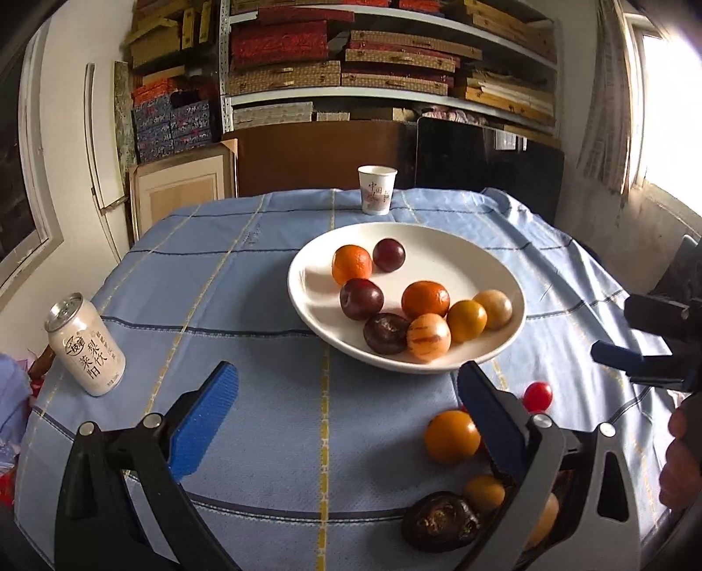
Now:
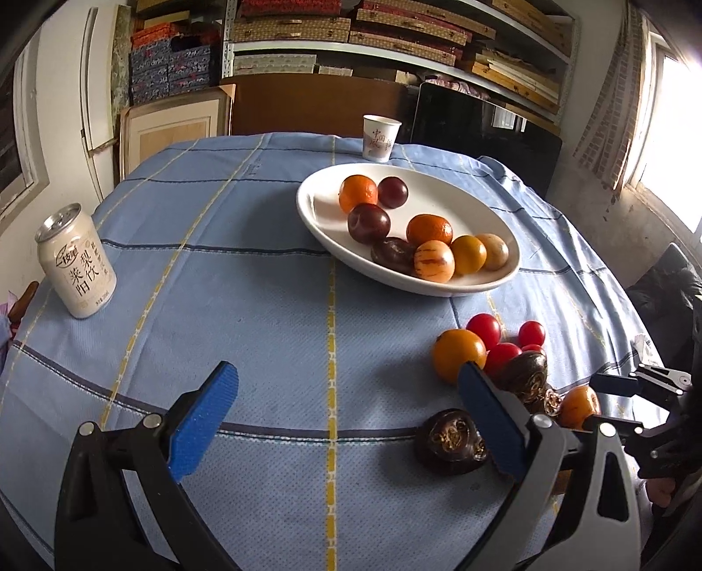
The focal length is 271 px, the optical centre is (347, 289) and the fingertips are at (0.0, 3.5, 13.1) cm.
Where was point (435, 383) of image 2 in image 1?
[428, 464]
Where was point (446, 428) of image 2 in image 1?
[432, 512]
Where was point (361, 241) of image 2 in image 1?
[354, 318]
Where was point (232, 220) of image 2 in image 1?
[231, 299]
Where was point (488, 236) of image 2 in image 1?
[490, 294]
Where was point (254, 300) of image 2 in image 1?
[250, 387]
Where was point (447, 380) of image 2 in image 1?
[439, 462]
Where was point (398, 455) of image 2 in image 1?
[386, 534]
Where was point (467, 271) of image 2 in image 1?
[467, 338]
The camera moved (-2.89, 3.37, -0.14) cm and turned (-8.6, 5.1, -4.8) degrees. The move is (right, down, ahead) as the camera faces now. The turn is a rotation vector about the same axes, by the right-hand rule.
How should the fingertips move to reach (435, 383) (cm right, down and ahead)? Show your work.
Match in image 1: (428, 464)
Lens distortion: too large to triangulate
Estimated depth ≈ 17.5 cm
Right of the camera ≈ 6.2 cm
Down from the camera ≈ 6.6 cm
Offset = (right, down, depth) - fingertips = (6.2, 6.6, 17.5) - (0.0, 3.5, 13.1) = (6.2, 3.1, 4.4) cm
Between the fingers? no
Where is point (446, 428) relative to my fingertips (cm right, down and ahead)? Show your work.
Match in image 1: (432, 512)
Lens distortion: large, but it mostly cancels out here
With the camera's turn undone = (432, 512) rotated by (8.6, -5.1, 4.8) degrees = (384, 452)
Parallax in x = 384 - 446 = -62 px
Pixels from centre = 384 - 347 = 37 px
Depth = (focal length * move right - pixels from centre * move ahead) / parallax = (271 * (-2.89) - 37 * (-0.14)) / (-62) = (-783.19 - (-5.18)) / (-62) = -778.01 / (-62) = 12.5 cm
Right of the camera ≈ 5.3 cm
Down from the camera ≈ 7.5 cm
Offset = (right, down, depth) - fingertips = (5.3, 7.5, 12.5) - (0.0, 3.5, 13.1) = (5.3, 4.0, -0.6) cm
Between the fingers? no
